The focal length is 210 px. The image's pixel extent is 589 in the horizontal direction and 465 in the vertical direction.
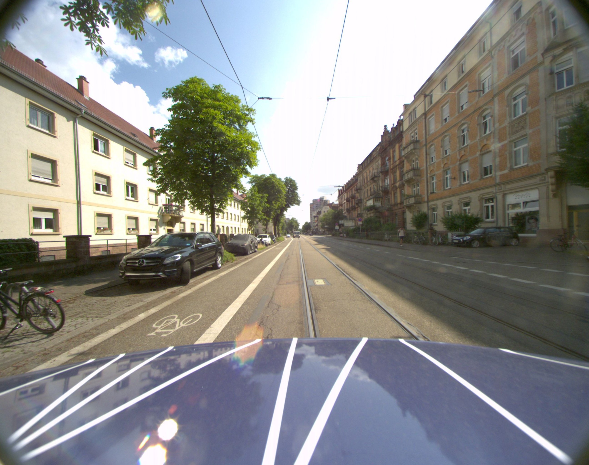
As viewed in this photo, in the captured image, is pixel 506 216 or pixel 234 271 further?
pixel 506 216

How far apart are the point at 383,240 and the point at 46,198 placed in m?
30.4

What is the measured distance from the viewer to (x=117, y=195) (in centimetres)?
1704

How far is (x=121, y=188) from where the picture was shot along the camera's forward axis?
1749cm

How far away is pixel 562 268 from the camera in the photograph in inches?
313

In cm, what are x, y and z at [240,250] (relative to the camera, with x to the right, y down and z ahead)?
(-416, 120, 1560)

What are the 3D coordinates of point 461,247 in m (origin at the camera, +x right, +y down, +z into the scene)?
(12.73, 0.95, 15.88)

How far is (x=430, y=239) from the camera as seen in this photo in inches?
675

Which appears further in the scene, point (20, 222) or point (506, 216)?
point (506, 216)

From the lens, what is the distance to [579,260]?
9241mm

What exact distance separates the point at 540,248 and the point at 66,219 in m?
30.3

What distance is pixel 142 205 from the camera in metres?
19.7

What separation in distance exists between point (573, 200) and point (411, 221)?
1494 cm

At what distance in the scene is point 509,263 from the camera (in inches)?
376

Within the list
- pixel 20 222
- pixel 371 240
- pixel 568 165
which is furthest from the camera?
pixel 371 240

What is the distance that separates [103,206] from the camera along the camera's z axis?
15.8 metres

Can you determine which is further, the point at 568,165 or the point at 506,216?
the point at 506,216

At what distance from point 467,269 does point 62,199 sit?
22.3 metres

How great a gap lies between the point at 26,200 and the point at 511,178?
106 feet

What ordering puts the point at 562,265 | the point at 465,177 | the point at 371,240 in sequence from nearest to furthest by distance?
1. the point at 562,265
2. the point at 465,177
3. the point at 371,240

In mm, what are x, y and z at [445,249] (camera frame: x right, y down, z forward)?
(10920, 1084, 15024)

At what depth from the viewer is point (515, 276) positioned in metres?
6.74

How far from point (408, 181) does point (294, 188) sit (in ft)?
67.2
